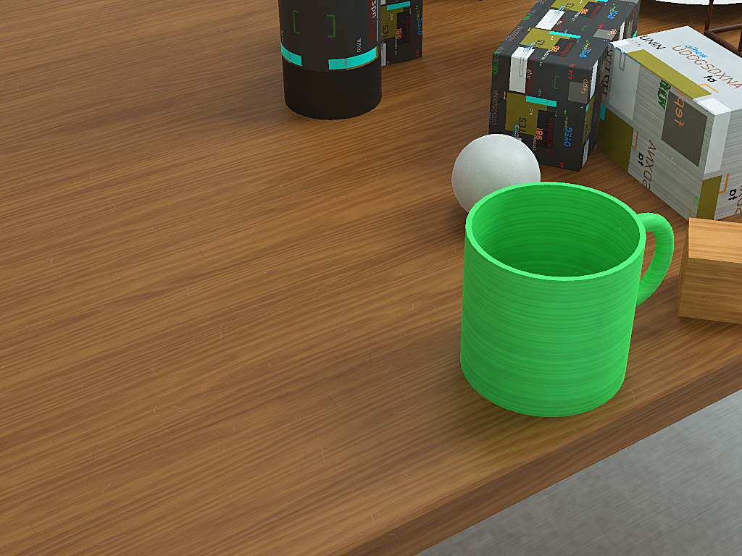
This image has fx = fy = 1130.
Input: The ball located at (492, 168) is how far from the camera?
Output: Roughly 702 mm
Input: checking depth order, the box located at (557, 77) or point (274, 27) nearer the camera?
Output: The box located at (557, 77)
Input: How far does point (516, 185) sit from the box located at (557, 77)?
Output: Roughly 176 mm
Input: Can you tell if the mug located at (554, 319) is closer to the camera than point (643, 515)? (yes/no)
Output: Yes
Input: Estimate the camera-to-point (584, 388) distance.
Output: Roughly 582 mm
